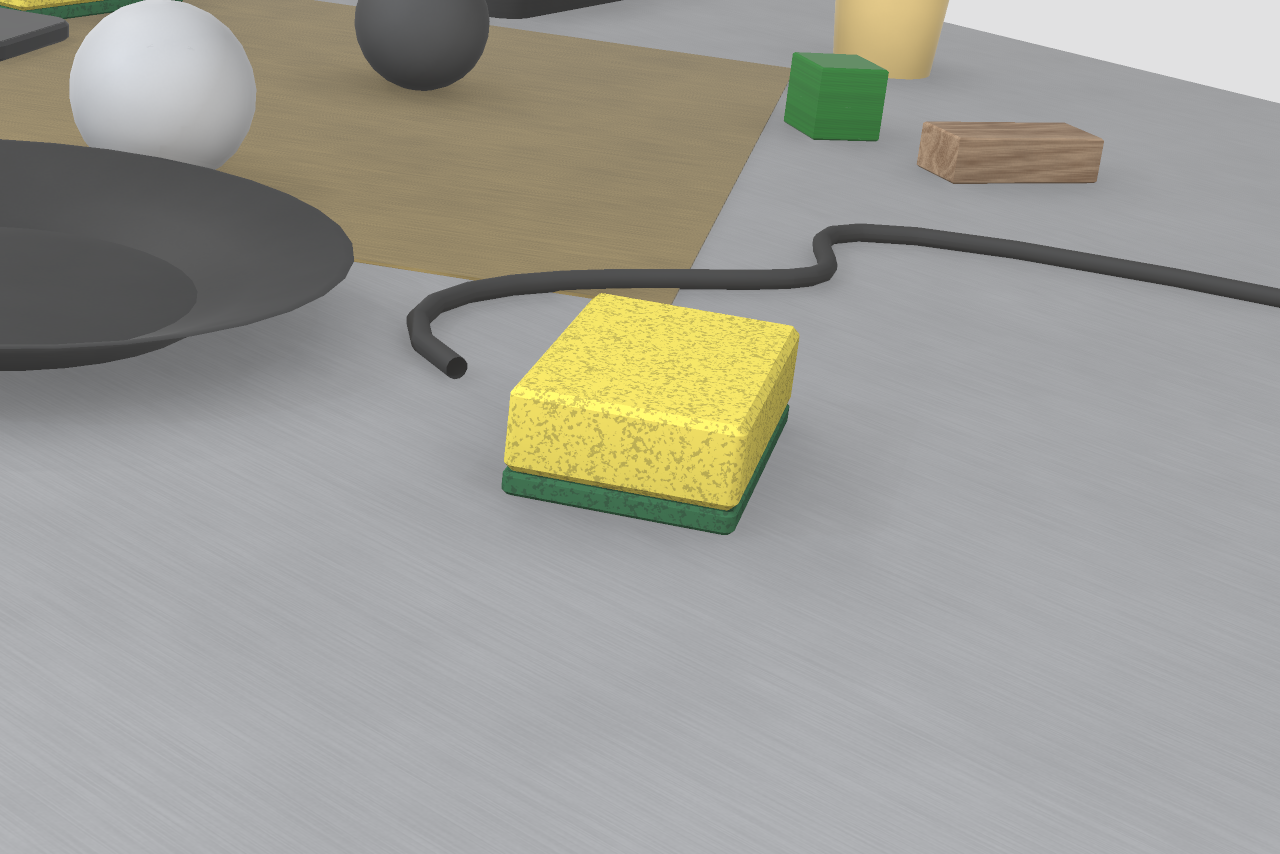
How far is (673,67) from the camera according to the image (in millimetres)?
1058

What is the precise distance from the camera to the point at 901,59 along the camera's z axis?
109.6 cm

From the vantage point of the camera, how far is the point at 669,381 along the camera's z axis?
1.795 feet

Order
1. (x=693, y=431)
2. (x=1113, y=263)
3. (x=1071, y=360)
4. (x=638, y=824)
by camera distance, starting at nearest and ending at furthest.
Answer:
(x=638, y=824)
(x=693, y=431)
(x=1071, y=360)
(x=1113, y=263)

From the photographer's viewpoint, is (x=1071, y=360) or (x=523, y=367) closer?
(x=523, y=367)

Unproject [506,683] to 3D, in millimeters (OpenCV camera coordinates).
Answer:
(-27, 52, 447)

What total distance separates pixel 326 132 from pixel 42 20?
17.7 centimetres

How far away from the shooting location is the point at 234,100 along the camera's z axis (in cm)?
74.1

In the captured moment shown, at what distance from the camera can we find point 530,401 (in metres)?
0.530

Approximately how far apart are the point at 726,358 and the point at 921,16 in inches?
22.16

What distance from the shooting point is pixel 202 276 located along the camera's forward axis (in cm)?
65.8

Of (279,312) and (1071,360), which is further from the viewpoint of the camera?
(1071,360)

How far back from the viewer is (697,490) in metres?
0.528

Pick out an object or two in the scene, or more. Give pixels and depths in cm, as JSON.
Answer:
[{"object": "sponge", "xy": [652, 413], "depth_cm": 52.6}, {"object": "block", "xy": [1009, 152], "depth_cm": 90.6}]

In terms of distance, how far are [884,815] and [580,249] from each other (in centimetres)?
36.3

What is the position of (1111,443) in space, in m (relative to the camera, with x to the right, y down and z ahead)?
(0.132, 0.005, 0.625)

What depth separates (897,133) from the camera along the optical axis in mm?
980

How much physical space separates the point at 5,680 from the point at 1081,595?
0.803 ft
